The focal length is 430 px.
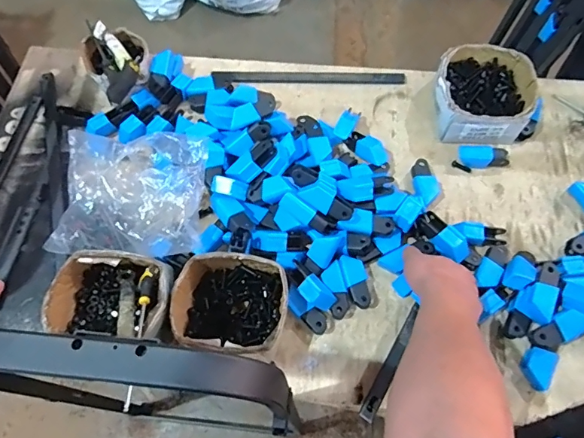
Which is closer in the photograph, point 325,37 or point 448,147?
point 448,147

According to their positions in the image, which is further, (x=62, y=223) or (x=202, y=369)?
(x=62, y=223)

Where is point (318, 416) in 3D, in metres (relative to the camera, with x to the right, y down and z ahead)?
(0.084, 0.624, 1.353)

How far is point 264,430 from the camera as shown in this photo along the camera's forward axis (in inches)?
53.10

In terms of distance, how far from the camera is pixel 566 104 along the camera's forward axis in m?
0.845

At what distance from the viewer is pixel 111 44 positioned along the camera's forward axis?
78.3 cm

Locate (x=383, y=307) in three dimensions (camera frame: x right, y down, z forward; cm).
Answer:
(14.3, 13.8, 66.9)

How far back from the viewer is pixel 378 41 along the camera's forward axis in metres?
2.116

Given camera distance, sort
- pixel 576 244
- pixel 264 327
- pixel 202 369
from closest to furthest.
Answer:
pixel 202 369, pixel 264 327, pixel 576 244

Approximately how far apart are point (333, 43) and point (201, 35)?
2.189 ft

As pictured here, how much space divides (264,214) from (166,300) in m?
0.206

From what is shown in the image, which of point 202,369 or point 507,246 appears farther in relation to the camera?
point 507,246

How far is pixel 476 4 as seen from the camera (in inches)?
90.84

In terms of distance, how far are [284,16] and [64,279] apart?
191.0 cm

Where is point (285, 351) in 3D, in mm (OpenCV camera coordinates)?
(-10, 199, 642)

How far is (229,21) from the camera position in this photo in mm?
2158

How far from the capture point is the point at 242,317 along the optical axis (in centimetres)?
65.2

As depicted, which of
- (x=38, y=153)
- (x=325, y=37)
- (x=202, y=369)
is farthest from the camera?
(x=325, y=37)

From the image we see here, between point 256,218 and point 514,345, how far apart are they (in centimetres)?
44.2

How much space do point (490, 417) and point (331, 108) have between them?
0.623 meters

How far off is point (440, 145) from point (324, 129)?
0.221 meters

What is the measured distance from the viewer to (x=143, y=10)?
6.911 ft

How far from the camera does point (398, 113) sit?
2.725 feet
